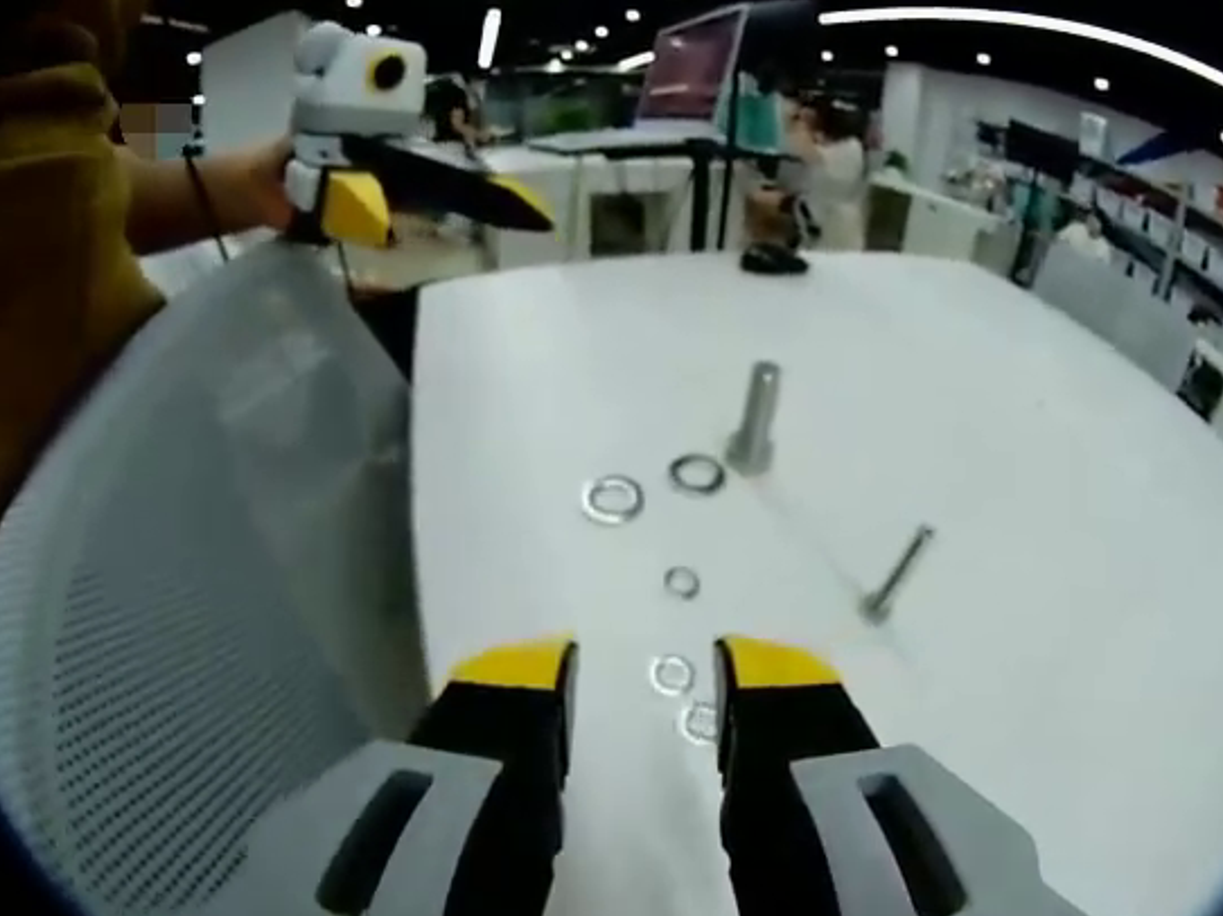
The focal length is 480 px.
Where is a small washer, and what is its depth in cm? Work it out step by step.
Pixel: (696, 472)
Opposite edges: (669, 474), (725, 474)
Size in the image = 725 - 669 = 56 px
Real size ≈ 3.4 cm
Distance = focal length * real size / size in the image = 480 * 3.4 / 56 = 29.1 cm
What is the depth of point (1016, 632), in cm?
17.9
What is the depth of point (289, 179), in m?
0.177
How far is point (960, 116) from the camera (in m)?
3.491
